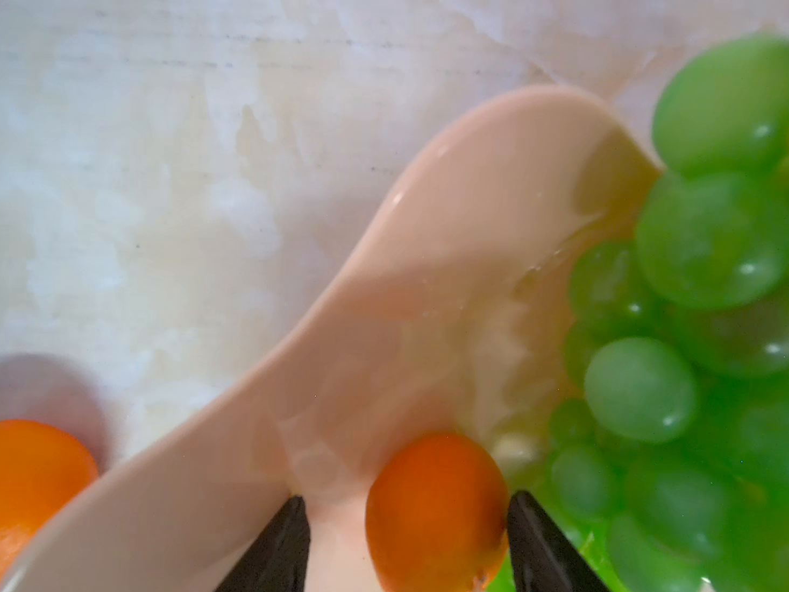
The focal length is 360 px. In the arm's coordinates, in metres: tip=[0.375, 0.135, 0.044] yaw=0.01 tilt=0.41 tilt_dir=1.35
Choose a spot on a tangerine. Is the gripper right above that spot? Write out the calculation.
Tangerine: at (452, 572)
Spot straight below the gripper: (412, 518)
Offset right in the picture ≈ 0.008 m
Offset up in the picture ≈ -0.005 m
Picture right, in the arm's axes = (cos(yaw), sin(yaw)) = (cos(0.01), sin(0.01)) = (1.000, 0.010)
Picture up, in the arm's axes = (-sin(yaw), cos(yaw)) = (-0.010, 1.000)
Move = offset right · picture right + offset up · picture up = 0.008 · (1.000, 0.010) + (-0.005) · (-0.010, 1.000) = (0.008, -0.005) m
New position = tip + move = (0.375, 0.135) + (0.008, -0.005) = (0.383, 0.130) m
Length of the move = √(0.008² + (-0.005)²) = 0.009 m
Lined up (within 0.02 m)? 0.009 < 0.02, so yes
